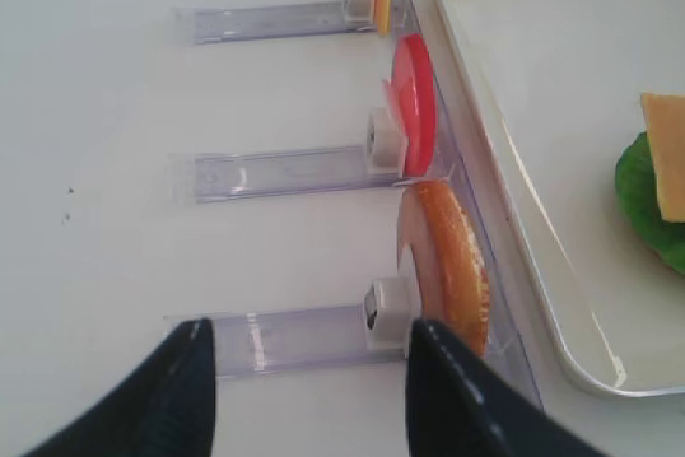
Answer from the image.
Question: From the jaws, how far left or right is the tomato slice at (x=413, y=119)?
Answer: Right 6.0 cm

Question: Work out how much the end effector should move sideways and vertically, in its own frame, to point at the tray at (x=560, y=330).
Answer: Right 12.8 cm, then down 10.5 cm

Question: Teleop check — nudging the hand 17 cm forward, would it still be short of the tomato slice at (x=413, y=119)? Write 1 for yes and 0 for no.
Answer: 1

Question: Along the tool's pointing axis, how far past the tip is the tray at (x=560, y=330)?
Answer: About 16.6 cm

